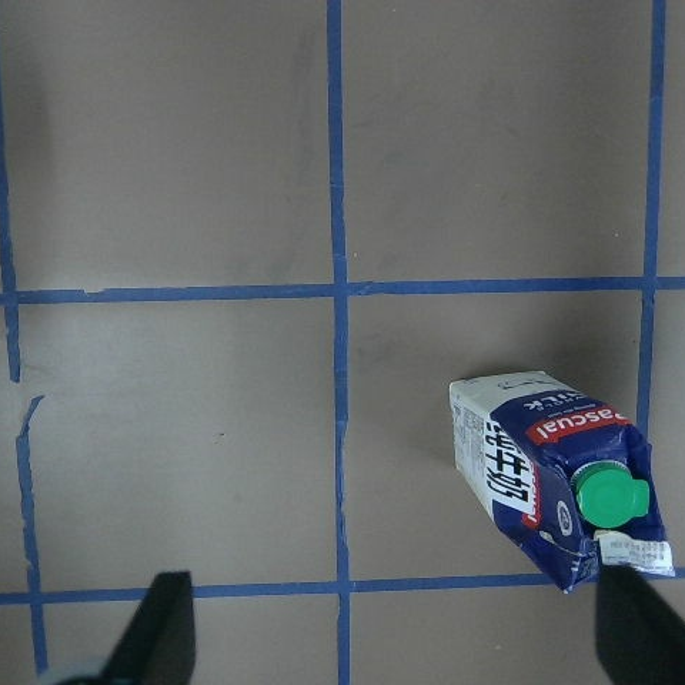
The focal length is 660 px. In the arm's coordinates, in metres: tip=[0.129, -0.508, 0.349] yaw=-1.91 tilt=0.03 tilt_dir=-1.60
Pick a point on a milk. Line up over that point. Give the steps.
Milk: at (551, 478)
Where the gripper would land: (344, 380)
Gap right in the image ≈ 0.103 m
Gap up in the image ≈ -0.030 m
Image right, in the arm's axes = (cos(yaw), sin(yaw)) = (cos(-1.91), sin(-1.91)) = (-0.333, -0.943)
Image up, in the arm's axes = (-sin(yaw), cos(yaw)) = (0.943, -0.333)
Move = gap right × image right + gap up × image up = 0.103 × (-0.333, -0.943) + (-0.030) × (0.943, -0.333) = (-0.063, -0.087) m
Target = tip + move = (0.129, -0.508) + (-0.063, -0.087) = (0.066, -0.595) m
Length of the move = √((-0.063)² + (-0.087)²) = 0.107 m
Lined up already (within 0.02 m)? 0.107 ≥ 0.02, so no
